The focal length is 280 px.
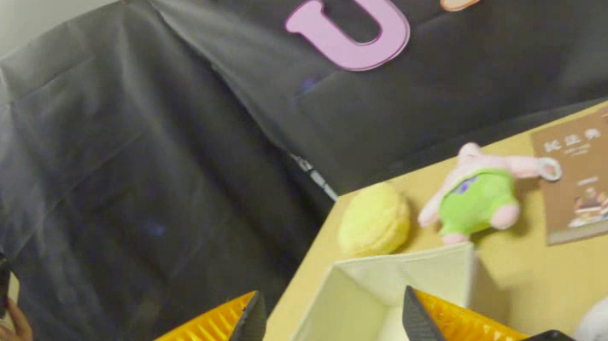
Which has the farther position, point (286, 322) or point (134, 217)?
point (134, 217)

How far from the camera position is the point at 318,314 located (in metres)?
0.29

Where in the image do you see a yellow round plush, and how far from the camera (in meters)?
(374, 218), 0.507 meters

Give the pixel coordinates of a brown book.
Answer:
(588, 180)

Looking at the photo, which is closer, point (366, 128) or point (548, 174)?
point (548, 174)

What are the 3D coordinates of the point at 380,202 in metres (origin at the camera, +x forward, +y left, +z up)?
(0.528, -0.148, -0.071)

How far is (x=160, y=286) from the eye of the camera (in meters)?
0.64

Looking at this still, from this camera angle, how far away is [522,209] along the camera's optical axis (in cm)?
35.2

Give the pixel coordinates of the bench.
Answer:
(602, 269)

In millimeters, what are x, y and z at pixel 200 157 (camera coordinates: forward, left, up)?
(866, 337, 52)

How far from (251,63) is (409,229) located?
805mm

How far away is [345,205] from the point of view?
81.8 centimetres

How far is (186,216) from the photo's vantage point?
2.473 feet

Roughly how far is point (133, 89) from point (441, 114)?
1.06 m

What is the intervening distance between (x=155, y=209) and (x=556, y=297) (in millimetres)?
975

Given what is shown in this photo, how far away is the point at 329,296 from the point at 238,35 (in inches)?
38.31

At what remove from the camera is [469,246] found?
8.31 inches

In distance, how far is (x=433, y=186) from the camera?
598 millimetres

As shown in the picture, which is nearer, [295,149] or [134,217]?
[134,217]

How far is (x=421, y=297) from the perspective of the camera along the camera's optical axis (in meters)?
0.12
